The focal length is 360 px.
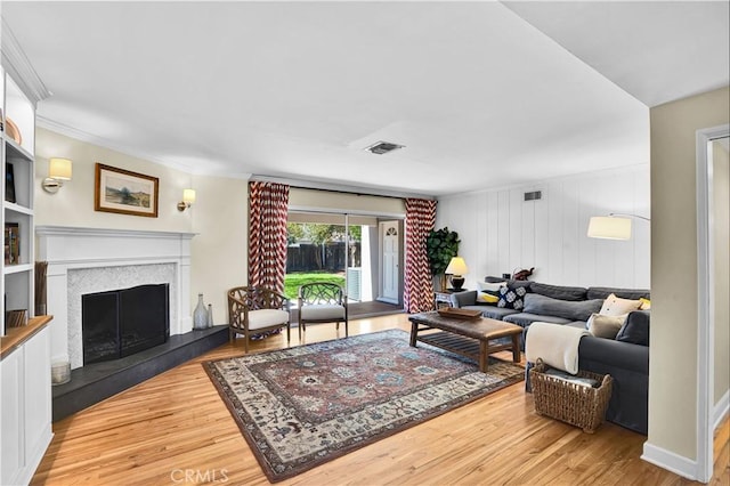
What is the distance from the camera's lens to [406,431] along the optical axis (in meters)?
2.56

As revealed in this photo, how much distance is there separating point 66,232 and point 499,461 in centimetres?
382

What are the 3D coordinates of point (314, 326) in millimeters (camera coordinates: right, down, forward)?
(-828, 1368, 5816)

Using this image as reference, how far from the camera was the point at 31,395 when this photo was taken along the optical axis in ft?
6.77

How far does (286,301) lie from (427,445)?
314 centimetres

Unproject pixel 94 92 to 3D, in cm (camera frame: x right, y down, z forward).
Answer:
(-186, -103, 244)

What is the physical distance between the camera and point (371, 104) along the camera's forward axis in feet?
8.60

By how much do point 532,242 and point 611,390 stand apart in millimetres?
3421

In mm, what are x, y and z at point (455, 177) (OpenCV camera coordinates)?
(1368, -989, 5375)

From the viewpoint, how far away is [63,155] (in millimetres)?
3162

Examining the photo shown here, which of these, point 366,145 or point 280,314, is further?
point 280,314

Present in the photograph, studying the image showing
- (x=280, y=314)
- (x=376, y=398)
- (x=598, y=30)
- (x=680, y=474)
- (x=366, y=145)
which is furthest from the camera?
(x=280, y=314)

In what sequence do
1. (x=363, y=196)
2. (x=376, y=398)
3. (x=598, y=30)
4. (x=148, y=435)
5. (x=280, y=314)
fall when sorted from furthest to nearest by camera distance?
(x=363, y=196)
(x=280, y=314)
(x=376, y=398)
(x=148, y=435)
(x=598, y=30)

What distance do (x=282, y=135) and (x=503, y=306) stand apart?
3981 mm

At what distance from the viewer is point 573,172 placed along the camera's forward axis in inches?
197

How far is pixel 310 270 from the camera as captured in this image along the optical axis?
6.23 m

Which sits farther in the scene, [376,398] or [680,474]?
[376,398]

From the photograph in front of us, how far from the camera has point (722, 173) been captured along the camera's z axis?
2711 millimetres

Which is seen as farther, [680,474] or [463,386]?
[463,386]

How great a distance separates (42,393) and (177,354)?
5.64 ft

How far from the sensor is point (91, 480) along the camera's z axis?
2.02m

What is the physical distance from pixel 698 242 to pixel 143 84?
348 centimetres

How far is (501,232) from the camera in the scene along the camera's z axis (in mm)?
6219
